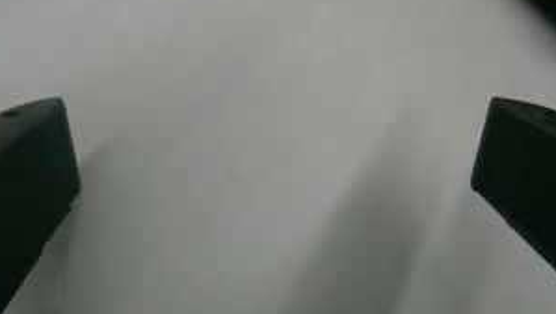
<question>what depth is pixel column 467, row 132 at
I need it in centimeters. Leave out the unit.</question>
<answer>12.9</answer>
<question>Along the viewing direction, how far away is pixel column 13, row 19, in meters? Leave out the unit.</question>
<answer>0.105</answer>
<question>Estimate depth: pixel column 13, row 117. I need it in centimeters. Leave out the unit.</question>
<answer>7.0</answer>
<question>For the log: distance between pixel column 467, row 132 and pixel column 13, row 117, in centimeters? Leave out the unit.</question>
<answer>12.3</answer>
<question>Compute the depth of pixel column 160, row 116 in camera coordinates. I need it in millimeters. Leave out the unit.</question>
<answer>105</answer>
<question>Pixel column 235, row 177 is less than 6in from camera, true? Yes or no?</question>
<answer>Yes.</answer>
